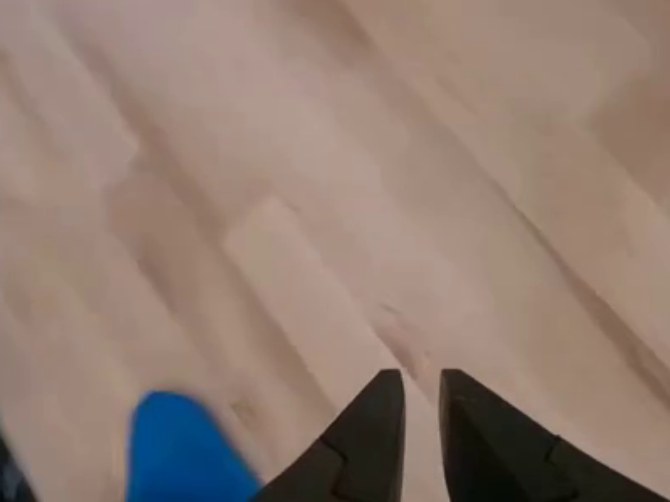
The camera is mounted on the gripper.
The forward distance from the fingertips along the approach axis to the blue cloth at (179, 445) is 158 millimeters.
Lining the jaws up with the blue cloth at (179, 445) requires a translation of 121 millimeters left and 128 millimeters down.
